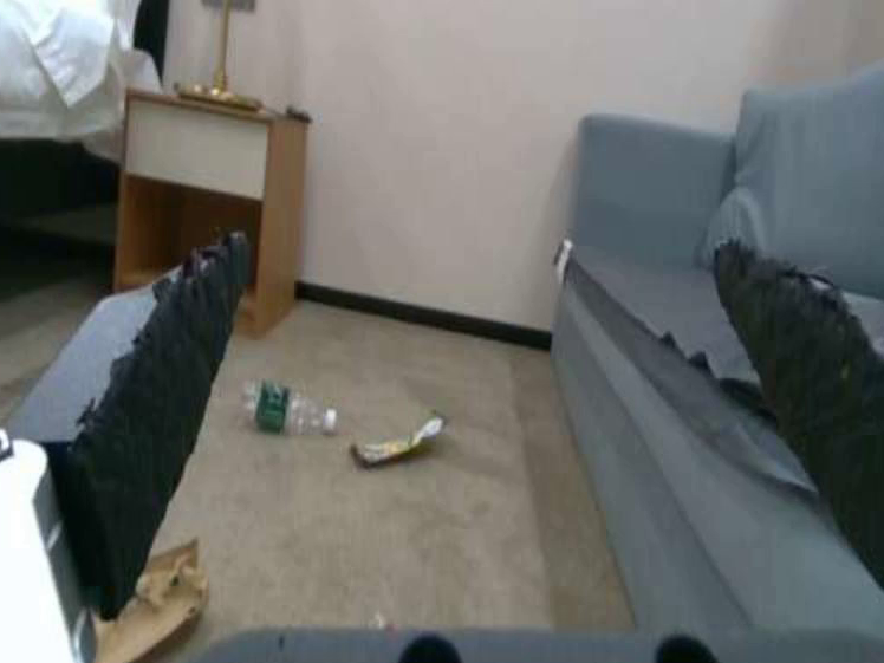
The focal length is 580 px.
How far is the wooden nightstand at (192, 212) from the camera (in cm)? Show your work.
Real span ≈ 48.6 cm
Opposite edges: (119, 207), (301, 220)
Span in the image = √((301 - 119)² + (220 - 207)²) = 182 px
Depth = focal length · real span / span in the image = 580 · 48.6 / 182 = 154.9 cm
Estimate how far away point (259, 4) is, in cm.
184.9
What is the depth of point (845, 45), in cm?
173.8
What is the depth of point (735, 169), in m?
1.599
